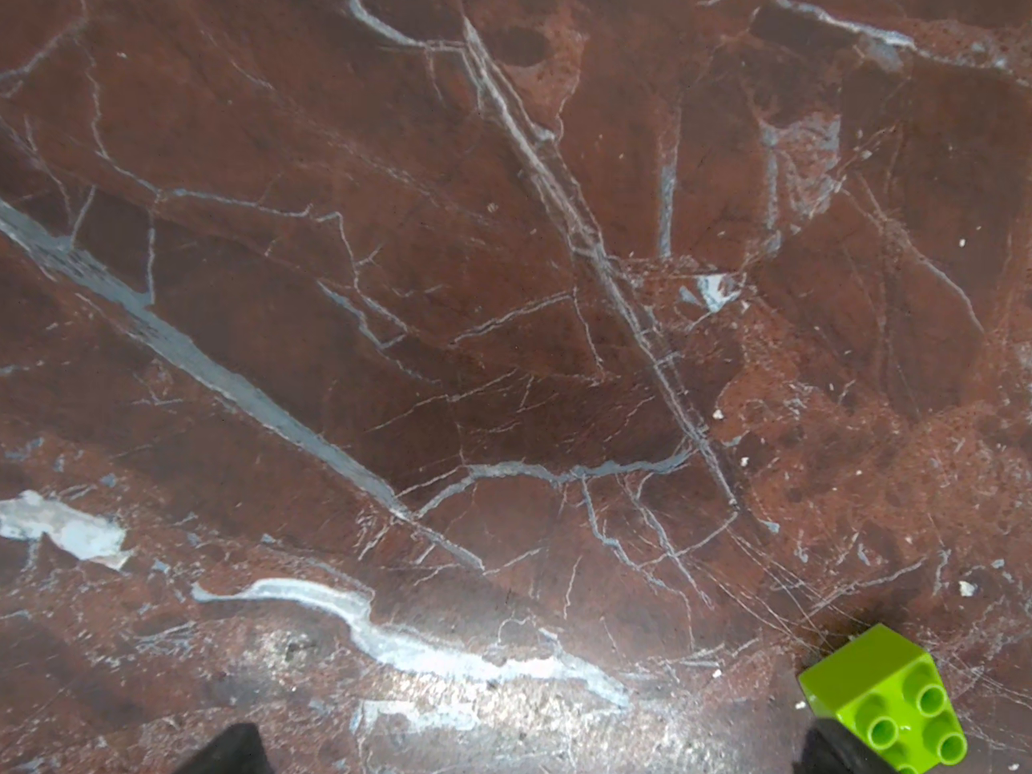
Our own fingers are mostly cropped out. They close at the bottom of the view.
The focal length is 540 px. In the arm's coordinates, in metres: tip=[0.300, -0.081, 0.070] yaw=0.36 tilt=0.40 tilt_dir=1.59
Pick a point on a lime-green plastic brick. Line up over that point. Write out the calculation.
Lime-green plastic brick: at (874, 685)
Where the gripper would land: (504, 612)
Error right in the image: about 0.103 m
Error up in the image: about -0.018 m
Image right, in the arm's axes = (cos(yaw), sin(yaw)) = (cos(0.36), sin(0.36)) = (0.936, 0.352)
Image up, in the arm's axes = (-sin(yaw), cos(yaw)) = (-0.352, 0.936)
Move = error right * image right + error up * image up = 0.103 * (0.936, 0.352) + (-0.018) * (-0.352, 0.936) = (0.103, 0.019) m
New position = tip + move = (0.300, -0.081) + (0.103, 0.019) = (0.403, -0.062) m
Length of the move = sqrt(0.103^2 + 0.019^2) = 0.105 m
Lined up before the move (within 0.02 m)? 0.105 >= 0.02, so no
